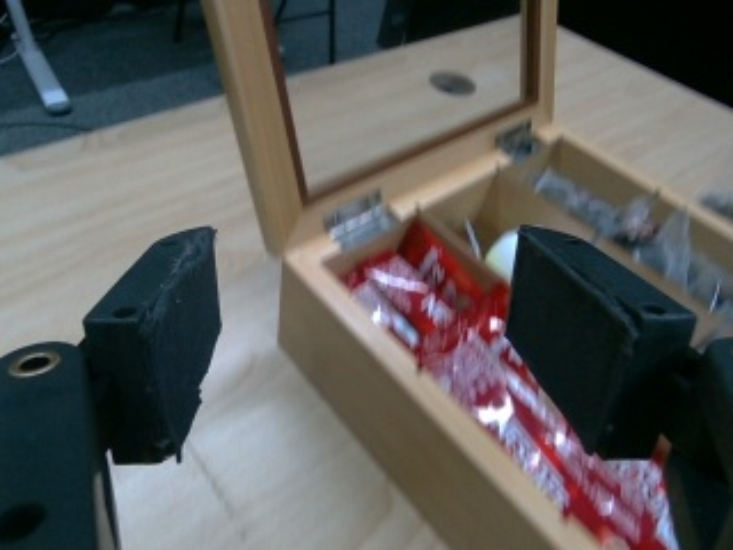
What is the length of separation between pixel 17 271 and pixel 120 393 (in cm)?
27.1

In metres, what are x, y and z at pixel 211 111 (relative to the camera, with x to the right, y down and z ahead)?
(-0.134, -0.142, 0.422)

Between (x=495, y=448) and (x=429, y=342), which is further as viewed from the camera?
(x=429, y=342)

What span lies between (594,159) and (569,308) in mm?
272

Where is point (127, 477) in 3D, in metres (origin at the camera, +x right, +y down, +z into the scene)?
(-0.109, 0.093, 0.219)

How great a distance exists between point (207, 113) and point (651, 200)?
13.37 inches

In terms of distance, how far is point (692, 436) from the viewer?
71 millimetres

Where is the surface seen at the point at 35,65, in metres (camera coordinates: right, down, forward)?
(-1.059, -0.672, 1.511)

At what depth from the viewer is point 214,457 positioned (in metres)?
0.232

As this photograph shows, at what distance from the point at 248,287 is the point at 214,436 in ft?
0.314

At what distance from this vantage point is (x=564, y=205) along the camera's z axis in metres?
0.285

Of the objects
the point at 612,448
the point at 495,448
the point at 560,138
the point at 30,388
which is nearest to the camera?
the point at 30,388

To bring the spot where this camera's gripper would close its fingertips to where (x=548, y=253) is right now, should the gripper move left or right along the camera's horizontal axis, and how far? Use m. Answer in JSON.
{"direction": "right", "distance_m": 0.037}

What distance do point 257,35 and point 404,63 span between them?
119 millimetres

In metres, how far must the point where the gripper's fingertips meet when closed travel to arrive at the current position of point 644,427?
0.061

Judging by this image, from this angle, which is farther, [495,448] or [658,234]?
[658,234]

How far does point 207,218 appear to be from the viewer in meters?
0.335

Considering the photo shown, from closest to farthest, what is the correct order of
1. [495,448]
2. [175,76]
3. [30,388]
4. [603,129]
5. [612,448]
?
[30,388], [612,448], [495,448], [603,129], [175,76]

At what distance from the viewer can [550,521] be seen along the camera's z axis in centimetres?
16.7

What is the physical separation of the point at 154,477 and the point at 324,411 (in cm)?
8.6

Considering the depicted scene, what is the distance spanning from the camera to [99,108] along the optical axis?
147.6 centimetres

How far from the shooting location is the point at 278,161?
212mm

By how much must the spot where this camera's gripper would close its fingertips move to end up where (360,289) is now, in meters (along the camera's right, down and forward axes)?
(0.000, 0.012, 0.134)

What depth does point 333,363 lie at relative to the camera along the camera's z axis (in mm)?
235

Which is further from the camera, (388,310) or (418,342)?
(388,310)

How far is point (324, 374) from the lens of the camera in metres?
0.247

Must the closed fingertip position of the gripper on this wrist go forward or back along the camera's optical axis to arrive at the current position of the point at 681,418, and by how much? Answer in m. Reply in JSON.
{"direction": "back", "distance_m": 0.035}
